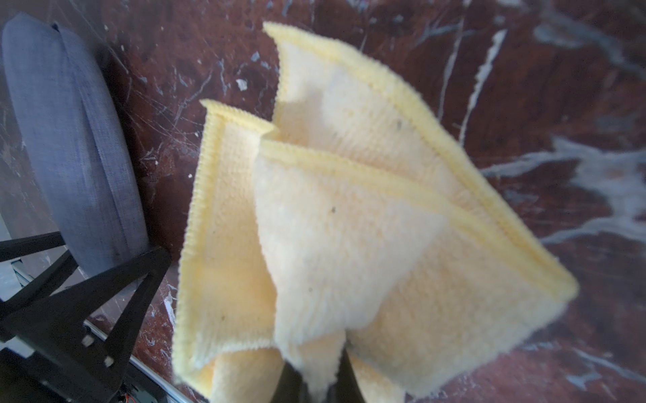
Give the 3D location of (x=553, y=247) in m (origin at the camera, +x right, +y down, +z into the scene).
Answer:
(0.077, 0.014, 0.074)

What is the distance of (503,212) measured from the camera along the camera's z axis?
0.073 meters

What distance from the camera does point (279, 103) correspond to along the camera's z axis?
0.094m

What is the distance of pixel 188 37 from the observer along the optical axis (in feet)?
0.359

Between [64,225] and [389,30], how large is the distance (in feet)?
0.694

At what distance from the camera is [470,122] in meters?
0.073

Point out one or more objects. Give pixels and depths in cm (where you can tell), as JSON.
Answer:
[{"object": "table", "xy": [524, 104], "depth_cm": 6.7}, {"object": "cloth", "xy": [349, 244]}]

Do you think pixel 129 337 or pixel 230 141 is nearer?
pixel 230 141

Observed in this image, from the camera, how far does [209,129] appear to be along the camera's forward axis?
10.2cm

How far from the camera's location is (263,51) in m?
0.096

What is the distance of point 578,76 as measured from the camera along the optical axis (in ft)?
0.199

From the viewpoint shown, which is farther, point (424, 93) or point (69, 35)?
point (69, 35)

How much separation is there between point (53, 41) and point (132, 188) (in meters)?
0.076

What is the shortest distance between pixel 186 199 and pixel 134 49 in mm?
83

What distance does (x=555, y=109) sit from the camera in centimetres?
6.4

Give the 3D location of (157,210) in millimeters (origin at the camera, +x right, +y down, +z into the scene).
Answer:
(-115, 5, 164)

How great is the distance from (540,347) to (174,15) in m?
0.204

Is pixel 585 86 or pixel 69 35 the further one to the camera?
pixel 69 35
